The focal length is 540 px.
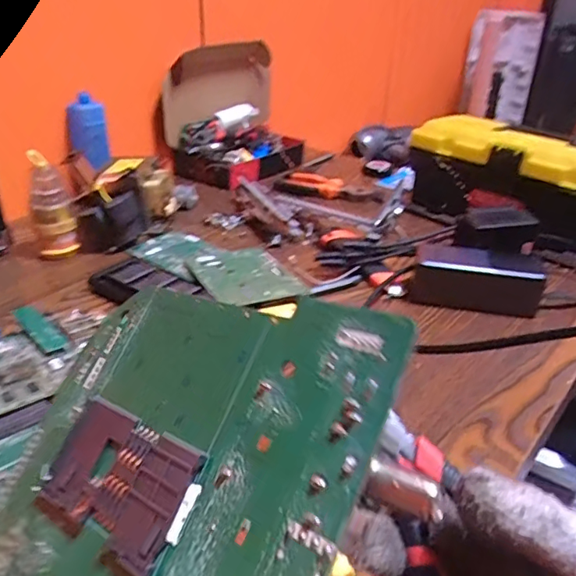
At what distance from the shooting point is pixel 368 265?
600 millimetres

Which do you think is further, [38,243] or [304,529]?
[38,243]

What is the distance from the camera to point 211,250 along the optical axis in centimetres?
64.3

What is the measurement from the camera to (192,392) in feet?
0.489

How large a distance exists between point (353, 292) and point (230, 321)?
44.8 centimetres

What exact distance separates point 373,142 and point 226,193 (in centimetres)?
44.8

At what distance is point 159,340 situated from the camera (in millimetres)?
169

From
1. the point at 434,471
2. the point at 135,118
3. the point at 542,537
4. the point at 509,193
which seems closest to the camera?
the point at 542,537

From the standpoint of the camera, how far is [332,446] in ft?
0.388

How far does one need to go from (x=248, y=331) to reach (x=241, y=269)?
451mm

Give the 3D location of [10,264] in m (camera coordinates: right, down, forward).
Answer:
(-0.317, -0.027, 0.614)

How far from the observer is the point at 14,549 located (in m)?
0.157

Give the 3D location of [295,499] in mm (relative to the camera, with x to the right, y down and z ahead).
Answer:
(2, 46, 117)

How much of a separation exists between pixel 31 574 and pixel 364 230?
57.1cm

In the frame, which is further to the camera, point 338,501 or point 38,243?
point 38,243

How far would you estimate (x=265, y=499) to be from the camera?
0.397 ft

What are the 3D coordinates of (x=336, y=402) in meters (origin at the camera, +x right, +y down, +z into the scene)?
(0.011, 0.026, 0.123)

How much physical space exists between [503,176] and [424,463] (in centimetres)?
49.2

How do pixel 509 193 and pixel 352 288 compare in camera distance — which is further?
pixel 509 193

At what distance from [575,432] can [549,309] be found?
693 millimetres

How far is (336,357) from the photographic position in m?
0.129

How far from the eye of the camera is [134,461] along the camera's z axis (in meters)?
0.145

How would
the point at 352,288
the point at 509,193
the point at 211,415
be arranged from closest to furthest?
the point at 211,415
the point at 352,288
the point at 509,193
